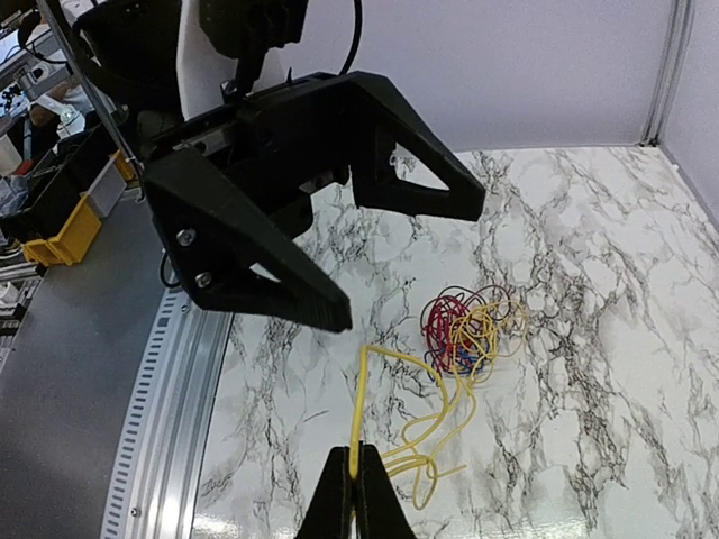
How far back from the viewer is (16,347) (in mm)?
523

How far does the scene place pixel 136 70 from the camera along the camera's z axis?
0.161 meters

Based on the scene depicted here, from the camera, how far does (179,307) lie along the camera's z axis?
50.2cm

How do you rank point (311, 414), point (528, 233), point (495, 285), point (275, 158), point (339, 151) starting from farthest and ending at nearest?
point (528, 233) > point (495, 285) > point (311, 414) > point (339, 151) > point (275, 158)

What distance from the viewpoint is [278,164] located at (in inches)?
6.56

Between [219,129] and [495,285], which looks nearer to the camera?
[219,129]

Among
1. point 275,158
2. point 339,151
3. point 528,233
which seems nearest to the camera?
point 275,158

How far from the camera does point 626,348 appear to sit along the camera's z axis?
341 millimetres

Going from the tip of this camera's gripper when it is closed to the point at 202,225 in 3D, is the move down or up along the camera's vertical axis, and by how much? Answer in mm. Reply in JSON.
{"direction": "up", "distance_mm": 65}

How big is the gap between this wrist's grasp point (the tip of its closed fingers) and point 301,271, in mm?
55

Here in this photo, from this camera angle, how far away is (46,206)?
1.751 feet

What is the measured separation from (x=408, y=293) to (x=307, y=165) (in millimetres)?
291

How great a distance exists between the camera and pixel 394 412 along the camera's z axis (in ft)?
1.184

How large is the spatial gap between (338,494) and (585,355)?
0.379 meters

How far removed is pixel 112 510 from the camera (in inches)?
12.99

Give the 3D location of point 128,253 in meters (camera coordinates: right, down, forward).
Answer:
(-0.389, -0.024, 0.606)

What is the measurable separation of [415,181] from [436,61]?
0.198 meters

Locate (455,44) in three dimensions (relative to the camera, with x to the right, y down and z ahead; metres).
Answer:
(0.161, -0.340, 0.511)

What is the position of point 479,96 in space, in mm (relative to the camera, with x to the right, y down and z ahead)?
(213, -282, 575)

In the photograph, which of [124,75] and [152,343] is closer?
[124,75]

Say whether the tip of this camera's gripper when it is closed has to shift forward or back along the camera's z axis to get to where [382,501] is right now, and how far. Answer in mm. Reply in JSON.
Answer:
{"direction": "back", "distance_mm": 26}

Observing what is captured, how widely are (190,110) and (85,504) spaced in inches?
18.91

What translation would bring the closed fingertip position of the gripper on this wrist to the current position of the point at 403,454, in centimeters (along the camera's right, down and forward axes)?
(4.9, 12.4, 24.0)

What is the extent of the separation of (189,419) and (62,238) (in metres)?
0.444

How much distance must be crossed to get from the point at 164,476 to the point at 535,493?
14.97 inches

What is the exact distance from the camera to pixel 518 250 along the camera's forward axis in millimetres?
453

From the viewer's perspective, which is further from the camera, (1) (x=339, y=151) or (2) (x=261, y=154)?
(1) (x=339, y=151)
